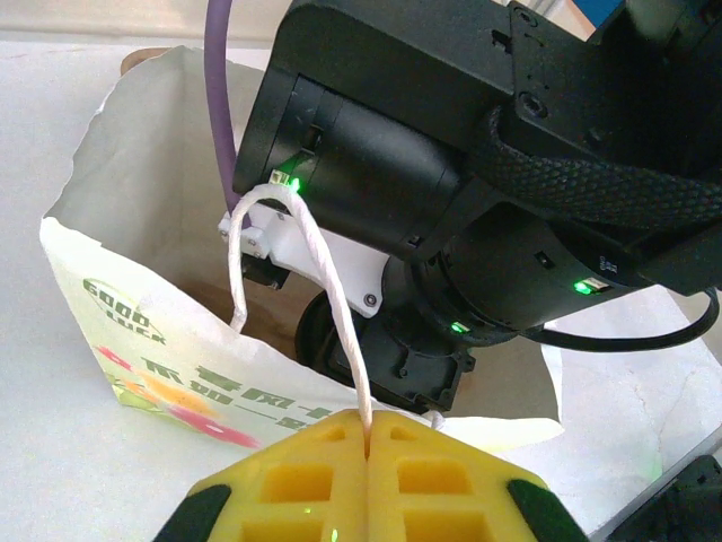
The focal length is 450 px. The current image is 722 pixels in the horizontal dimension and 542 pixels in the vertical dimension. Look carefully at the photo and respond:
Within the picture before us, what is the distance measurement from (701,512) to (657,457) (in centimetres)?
7.0

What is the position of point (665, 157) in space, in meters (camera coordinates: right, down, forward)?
(0.070, -0.026, 0.102)

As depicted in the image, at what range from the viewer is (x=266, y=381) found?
170mm

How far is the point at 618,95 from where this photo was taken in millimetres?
114

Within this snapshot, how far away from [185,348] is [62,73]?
1.583 feet

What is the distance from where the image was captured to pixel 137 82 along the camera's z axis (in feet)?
0.717

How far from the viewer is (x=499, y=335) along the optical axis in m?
0.174

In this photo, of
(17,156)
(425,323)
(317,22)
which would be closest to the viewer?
(317,22)

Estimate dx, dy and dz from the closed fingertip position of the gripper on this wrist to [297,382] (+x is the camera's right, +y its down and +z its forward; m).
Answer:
(-0.025, 0.006, 0.069)

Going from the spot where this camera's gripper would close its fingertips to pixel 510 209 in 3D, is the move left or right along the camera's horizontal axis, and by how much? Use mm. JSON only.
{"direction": "right", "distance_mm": 41}

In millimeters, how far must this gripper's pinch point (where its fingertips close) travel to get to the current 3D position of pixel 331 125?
71

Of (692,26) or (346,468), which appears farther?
(692,26)

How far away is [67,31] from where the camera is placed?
53.0 cm

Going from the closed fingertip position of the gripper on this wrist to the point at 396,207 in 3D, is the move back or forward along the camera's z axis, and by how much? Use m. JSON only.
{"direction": "forward", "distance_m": 0.024}

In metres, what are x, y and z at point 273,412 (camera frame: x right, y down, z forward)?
(-0.040, 0.065, 0.202)

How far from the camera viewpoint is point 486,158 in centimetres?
10.0

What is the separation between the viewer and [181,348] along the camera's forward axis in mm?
168

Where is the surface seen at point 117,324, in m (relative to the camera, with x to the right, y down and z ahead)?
(-0.097, 0.022, 0.175)

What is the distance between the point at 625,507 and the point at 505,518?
0.540 metres

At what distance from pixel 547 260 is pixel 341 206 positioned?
2.34 inches

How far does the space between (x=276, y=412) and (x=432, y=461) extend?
0.470 ft

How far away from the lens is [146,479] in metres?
0.335

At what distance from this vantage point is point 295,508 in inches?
2.32

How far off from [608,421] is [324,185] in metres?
0.541

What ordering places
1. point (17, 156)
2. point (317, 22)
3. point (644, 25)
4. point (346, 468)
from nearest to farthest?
point (346, 468)
point (317, 22)
point (644, 25)
point (17, 156)

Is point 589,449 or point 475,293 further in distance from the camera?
point 589,449

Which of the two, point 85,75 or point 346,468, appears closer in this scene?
point 346,468
